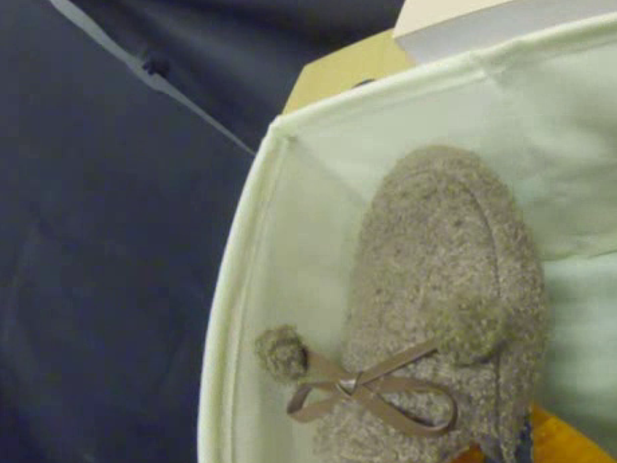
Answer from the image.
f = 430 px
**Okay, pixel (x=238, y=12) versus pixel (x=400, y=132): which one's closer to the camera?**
Pixel (x=400, y=132).

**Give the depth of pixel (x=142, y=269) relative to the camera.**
Approximately 77.4 cm.

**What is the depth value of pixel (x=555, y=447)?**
Approximately 9.1 cm.

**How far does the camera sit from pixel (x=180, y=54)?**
Approximately 73.8 cm.

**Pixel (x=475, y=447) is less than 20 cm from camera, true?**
Yep.

